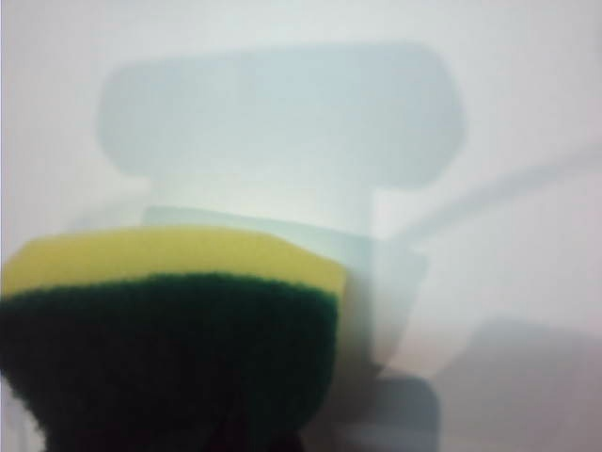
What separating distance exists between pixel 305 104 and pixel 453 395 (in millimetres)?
62

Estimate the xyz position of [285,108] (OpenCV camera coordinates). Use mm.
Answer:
(-4, -22, 82)

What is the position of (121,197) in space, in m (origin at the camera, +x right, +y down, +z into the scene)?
(-0.042, -0.006, 0.098)

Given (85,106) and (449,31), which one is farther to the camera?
(85,106)

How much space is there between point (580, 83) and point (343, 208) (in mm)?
43

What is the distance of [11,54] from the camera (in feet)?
0.334

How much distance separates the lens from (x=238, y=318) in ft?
0.306

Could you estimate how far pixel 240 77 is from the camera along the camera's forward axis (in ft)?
0.277

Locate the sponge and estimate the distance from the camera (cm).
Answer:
(169, 319), 9.2 cm

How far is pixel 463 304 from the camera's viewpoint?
7.7 centimetres

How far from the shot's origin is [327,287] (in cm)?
8.7

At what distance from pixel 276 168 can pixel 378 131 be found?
2.1 centimetres

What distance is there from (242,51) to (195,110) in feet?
0.050

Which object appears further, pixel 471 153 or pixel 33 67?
pixel 33 67

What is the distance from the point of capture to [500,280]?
0.074 m

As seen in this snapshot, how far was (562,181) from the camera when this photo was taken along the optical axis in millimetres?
70

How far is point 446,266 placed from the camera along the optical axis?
7.7 cm
